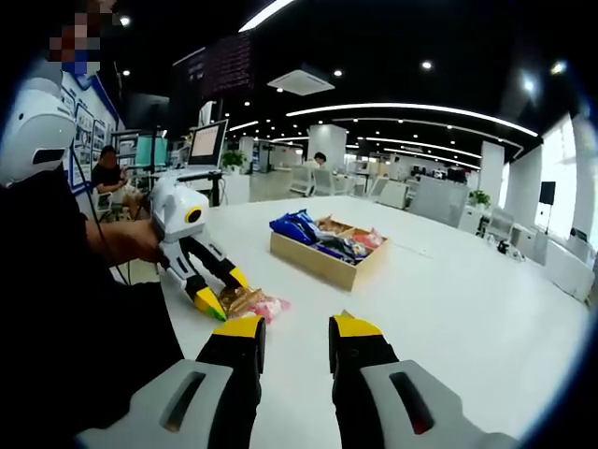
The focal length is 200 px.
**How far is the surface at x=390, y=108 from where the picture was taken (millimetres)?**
3800 mm

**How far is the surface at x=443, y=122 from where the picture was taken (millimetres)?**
3266 mm

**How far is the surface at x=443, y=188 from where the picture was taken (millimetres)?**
1074 mm

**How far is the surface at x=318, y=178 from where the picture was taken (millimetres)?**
3100 mm

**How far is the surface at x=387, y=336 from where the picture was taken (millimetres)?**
211 mm

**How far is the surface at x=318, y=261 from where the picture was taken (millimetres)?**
349 mm

